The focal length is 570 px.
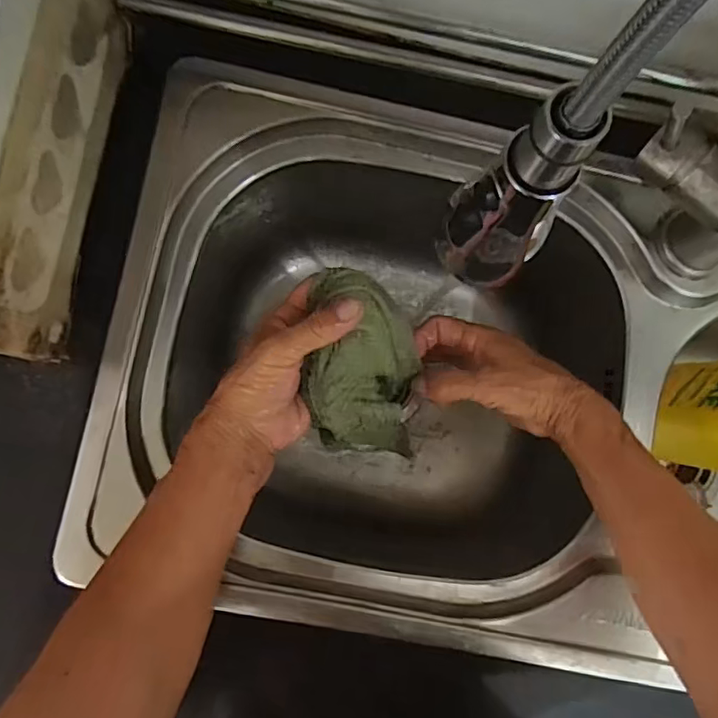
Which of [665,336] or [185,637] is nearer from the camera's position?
[185,637]

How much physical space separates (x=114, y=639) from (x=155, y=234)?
0.252 metres

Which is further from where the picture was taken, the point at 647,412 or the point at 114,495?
the point at 647,412

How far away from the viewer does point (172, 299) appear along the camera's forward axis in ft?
1.341

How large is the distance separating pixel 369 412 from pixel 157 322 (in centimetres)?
16.3

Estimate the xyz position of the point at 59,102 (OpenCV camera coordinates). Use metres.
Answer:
(-0.172, -0.147, 0.328)

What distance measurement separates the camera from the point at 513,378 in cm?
39.8

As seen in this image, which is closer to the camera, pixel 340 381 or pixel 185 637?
pixel 185 637

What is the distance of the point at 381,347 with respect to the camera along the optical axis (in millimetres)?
389

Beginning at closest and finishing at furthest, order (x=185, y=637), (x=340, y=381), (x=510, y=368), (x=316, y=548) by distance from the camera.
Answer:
(x=185, y=637) → (x=340, y=381) → (x=510, y=368) → (x=316, y=548)

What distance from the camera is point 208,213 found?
16.46 inches

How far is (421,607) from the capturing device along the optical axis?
1.317 feet

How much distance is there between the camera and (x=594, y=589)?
460 mm

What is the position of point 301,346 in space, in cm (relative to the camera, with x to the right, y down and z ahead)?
(-3.6, -0.8, 35.7)

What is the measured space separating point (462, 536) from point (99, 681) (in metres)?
0.374

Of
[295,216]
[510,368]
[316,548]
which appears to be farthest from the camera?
[316,548]

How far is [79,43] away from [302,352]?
22.3 centimetres

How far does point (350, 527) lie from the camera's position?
58.5 cm

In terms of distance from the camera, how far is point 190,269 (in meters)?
0.417

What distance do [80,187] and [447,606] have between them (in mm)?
374

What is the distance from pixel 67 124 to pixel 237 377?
181 mm

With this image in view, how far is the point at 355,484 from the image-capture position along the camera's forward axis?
23.10 inches

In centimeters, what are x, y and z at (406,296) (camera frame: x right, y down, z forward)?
(5.1, -6.7, 61.1)
